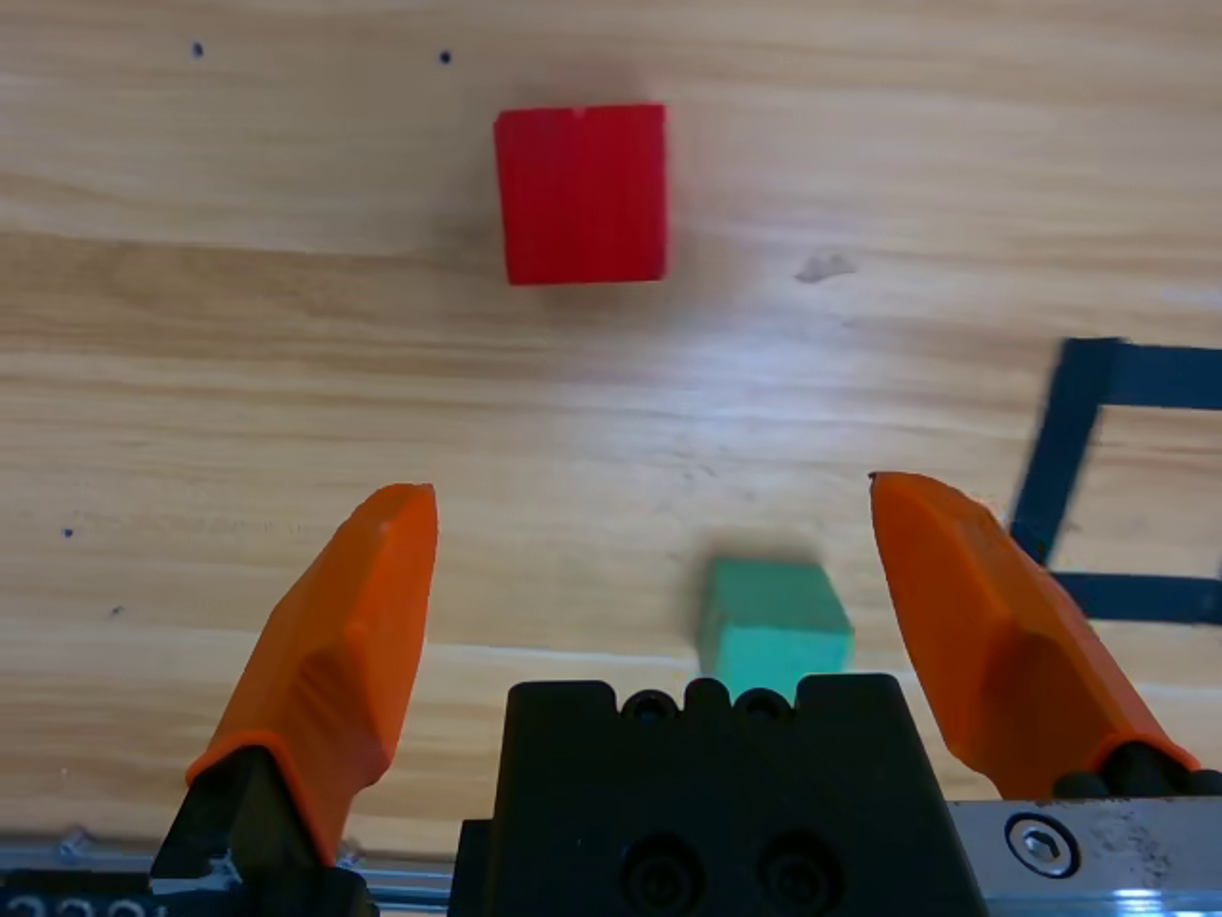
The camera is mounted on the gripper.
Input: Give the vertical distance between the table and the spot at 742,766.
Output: Its height is 0.174 m.
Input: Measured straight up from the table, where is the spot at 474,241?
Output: It's 0.000 m up.
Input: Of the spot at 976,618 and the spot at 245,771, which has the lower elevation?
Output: The spot at 976,618 is lower.
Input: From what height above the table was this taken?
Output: The camera is at 0.228 m.
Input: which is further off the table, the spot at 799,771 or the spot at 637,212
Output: It's the spot at 799,771.
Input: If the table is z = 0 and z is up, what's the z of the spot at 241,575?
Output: It's 0.000 m up.
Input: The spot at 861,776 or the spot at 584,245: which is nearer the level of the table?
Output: It's the spot at 584,245.
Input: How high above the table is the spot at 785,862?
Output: Its height is 0.183 m.
